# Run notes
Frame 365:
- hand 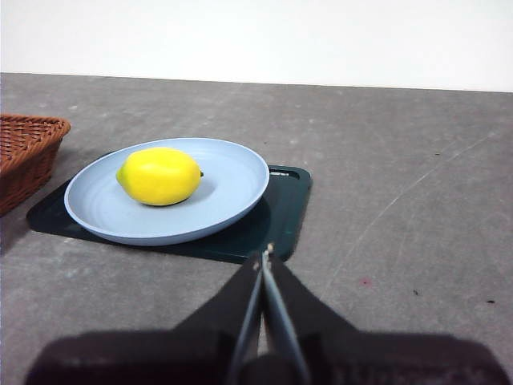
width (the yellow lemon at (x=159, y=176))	7.9 cm.
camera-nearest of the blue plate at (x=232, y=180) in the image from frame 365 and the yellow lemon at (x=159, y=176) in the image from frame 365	The yellow lemon.
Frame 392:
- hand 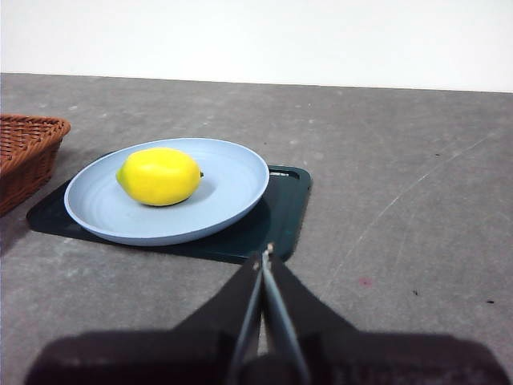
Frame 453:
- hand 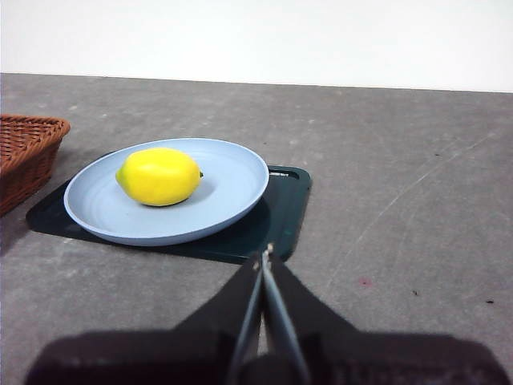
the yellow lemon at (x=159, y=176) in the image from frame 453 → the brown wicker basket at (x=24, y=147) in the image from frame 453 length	14.5 cm.
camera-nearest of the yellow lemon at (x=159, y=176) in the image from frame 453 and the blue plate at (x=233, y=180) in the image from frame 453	The yellow lemon.
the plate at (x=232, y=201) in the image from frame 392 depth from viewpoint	36.4 cm.
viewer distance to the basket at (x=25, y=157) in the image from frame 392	35.1 cm.
